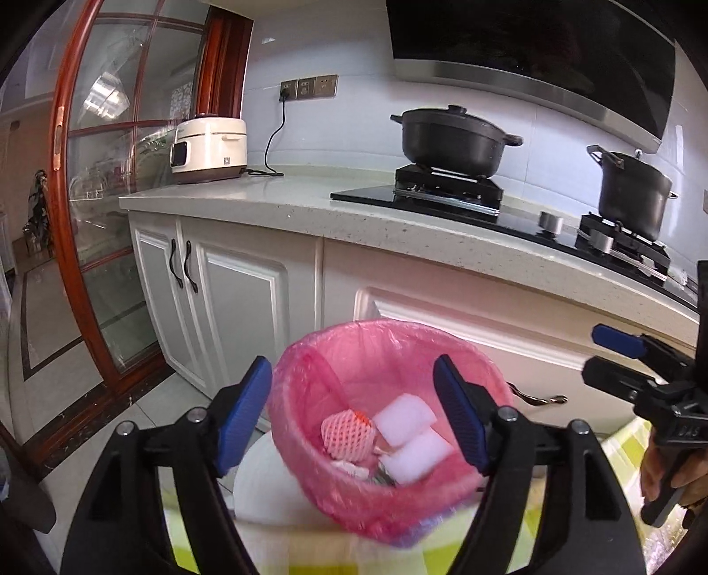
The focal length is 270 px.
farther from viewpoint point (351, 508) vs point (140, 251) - Point (140, 251).
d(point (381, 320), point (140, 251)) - 32 inches.
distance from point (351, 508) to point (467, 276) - 11 inches.
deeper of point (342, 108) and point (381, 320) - Point (342, 108).
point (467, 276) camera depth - 12 inches.
